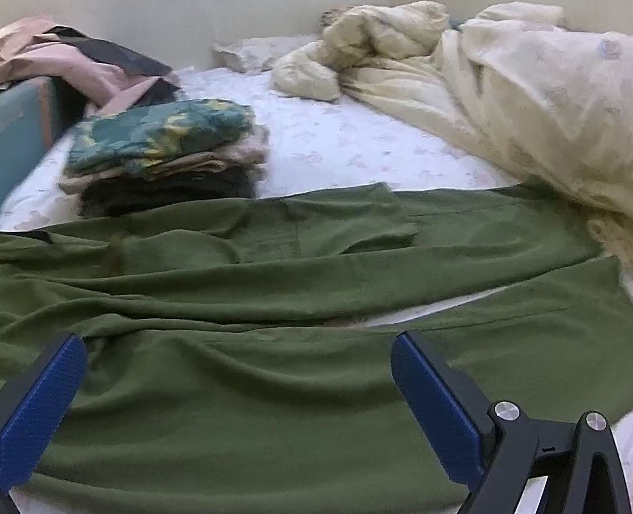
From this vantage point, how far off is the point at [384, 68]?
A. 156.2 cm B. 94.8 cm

B

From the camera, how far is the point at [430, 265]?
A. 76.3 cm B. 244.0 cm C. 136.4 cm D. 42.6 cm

D

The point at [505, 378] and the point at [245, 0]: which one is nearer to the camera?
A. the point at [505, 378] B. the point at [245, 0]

A

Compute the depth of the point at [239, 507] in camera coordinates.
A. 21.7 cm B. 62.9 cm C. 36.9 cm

A

